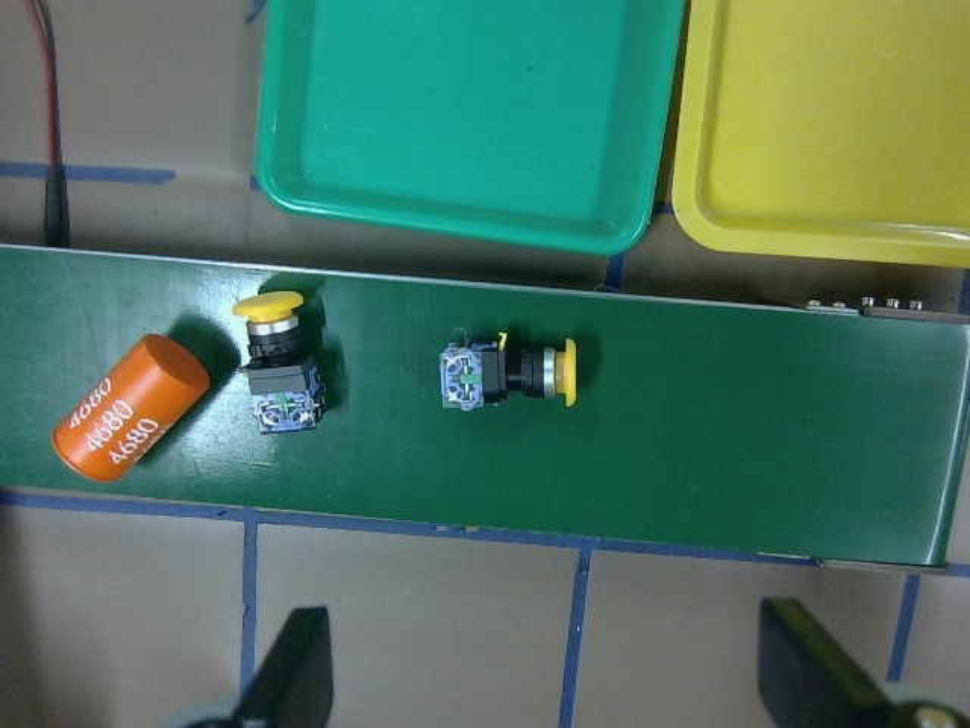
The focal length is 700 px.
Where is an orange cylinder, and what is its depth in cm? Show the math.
Position in the image: (159, 379)
Endpoints: (71, 467), (187, 351)
Size in pixels = sqrt((187 - 71)**2 + (467 - 351)**2) = 164 px
Physical size ~ 9.3 cm
Depth = focal length * physical size / size in pixels = 700 * 9.3 / 164 = 39.7 cm
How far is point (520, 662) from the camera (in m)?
0.527
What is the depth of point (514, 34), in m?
0.452
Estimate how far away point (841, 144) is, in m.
0.455
